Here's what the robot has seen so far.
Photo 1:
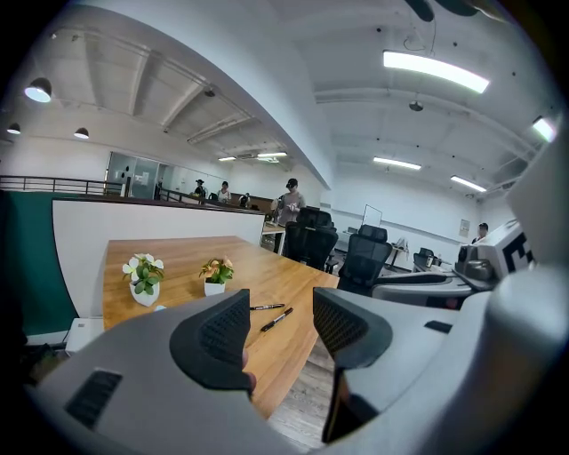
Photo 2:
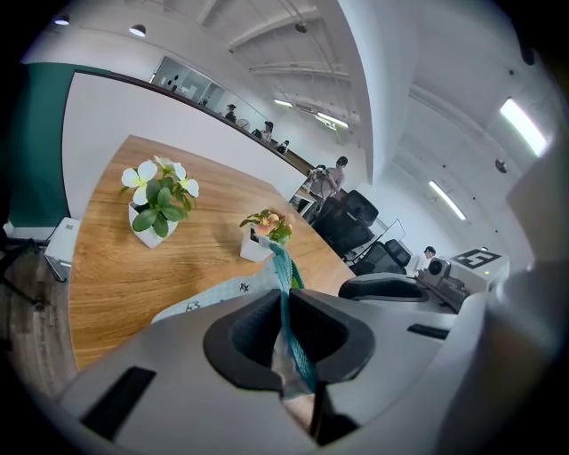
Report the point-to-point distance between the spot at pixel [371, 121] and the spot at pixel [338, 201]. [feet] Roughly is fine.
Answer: 4 ft
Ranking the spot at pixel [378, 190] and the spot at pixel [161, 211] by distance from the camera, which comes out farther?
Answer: The spot at pixel [378, 190]
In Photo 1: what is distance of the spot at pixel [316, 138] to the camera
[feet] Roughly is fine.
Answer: 8 ft
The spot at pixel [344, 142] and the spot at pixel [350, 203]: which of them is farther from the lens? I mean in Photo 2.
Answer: The spot at pixel [344, 142]
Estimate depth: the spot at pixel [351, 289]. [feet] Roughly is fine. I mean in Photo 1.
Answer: 4 ft
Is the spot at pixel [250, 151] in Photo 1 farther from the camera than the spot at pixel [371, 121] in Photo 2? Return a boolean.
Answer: True
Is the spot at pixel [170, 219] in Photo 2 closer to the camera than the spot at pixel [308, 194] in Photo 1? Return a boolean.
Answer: True
